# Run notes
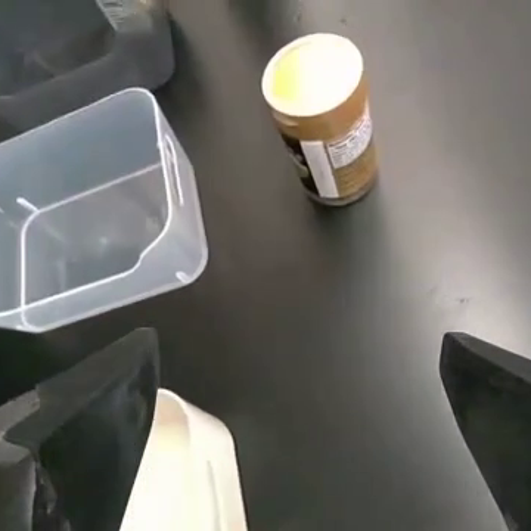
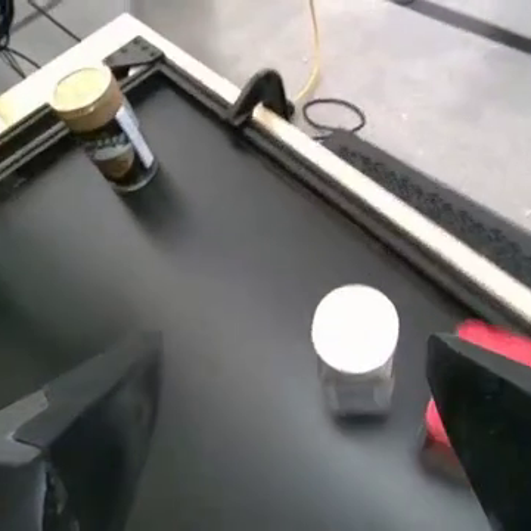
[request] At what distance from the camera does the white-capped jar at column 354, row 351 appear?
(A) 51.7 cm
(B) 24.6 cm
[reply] (B)
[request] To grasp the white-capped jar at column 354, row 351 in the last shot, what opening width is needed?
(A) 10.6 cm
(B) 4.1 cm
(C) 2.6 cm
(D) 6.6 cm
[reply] (B)
